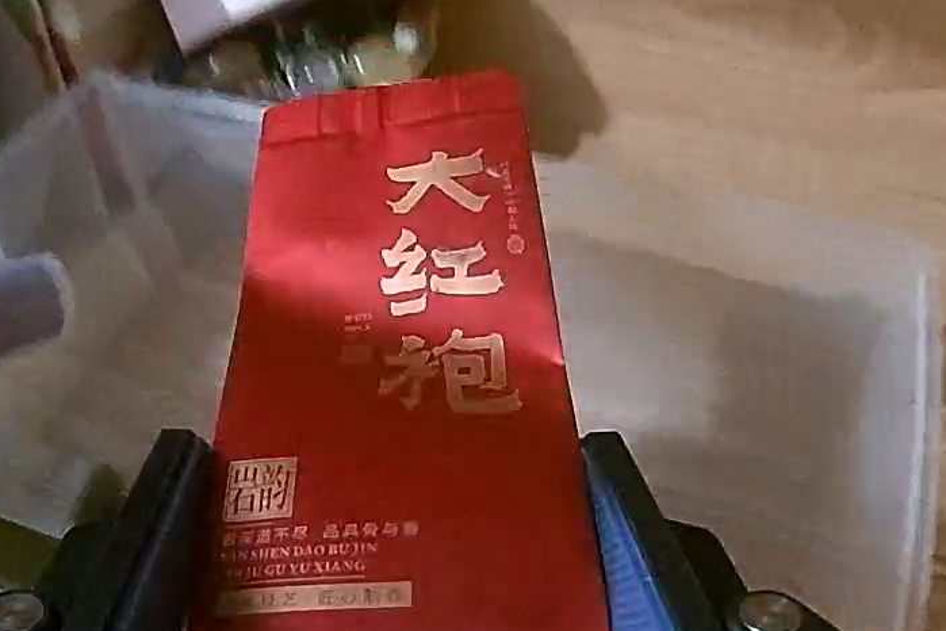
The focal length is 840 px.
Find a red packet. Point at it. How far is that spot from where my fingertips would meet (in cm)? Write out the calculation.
Where the fingertips would meet: pixel (391, 477), depth ~ 12.9 cm
Red packet: pixel (395, 623), depth ~ 9.4 cm
Forward = object depth - fingertip depth = 9.4 - 12.9 = -3.5 cm
Right of the fingertips ~ 0.0 cm
Down from the fingertips ~ 0.9 cm
Distance = sqrt(forward**2 + right**2 + down**2) = sqrt((-3.5)**2 + 0.0**2 + 0.9**2) = 3.6 cm
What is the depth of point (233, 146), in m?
0.25
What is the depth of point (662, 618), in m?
0.08
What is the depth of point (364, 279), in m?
0.14
